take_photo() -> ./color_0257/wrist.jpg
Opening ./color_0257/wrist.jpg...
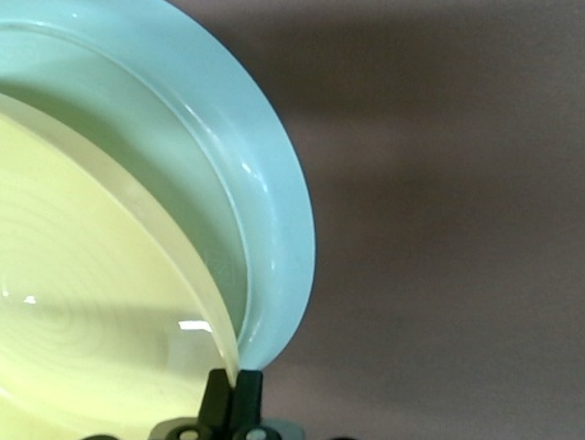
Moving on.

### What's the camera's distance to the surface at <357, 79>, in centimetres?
14.7 centimeters

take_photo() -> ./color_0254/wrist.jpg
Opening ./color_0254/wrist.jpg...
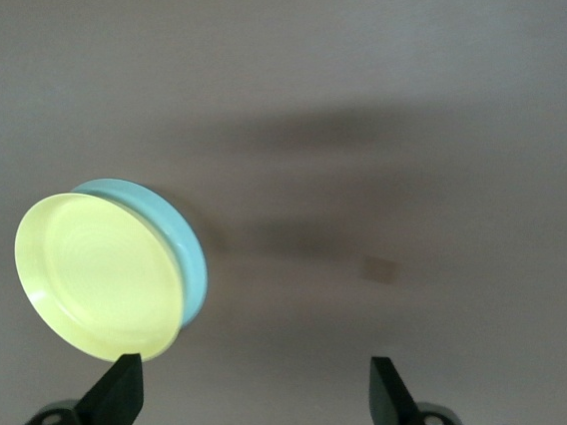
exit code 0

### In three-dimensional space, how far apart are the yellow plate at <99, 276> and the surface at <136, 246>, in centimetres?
5.9 centimeters

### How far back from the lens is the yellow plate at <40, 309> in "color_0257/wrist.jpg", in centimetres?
17.1 centimeters

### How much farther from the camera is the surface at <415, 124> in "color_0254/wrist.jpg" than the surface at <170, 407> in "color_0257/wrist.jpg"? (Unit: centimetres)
12.2 centimeters

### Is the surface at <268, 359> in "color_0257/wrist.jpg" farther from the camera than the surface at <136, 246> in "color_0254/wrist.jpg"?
no

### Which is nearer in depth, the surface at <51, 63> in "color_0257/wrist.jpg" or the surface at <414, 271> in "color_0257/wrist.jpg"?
the surface at <51, 63> in "color_0257/wrist.jpg"

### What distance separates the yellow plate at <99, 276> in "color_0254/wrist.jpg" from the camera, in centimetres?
38.0 centimeters

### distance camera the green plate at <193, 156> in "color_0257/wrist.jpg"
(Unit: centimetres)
14.4 centimeters

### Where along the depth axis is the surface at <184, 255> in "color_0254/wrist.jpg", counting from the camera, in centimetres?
35.7 centimeters

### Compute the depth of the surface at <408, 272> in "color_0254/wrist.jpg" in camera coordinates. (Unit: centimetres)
33.9 centimeters

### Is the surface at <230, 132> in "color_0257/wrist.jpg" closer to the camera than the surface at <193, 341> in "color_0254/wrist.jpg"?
yes

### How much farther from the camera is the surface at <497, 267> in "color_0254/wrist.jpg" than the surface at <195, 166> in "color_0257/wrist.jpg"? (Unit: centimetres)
17.4 centimeters

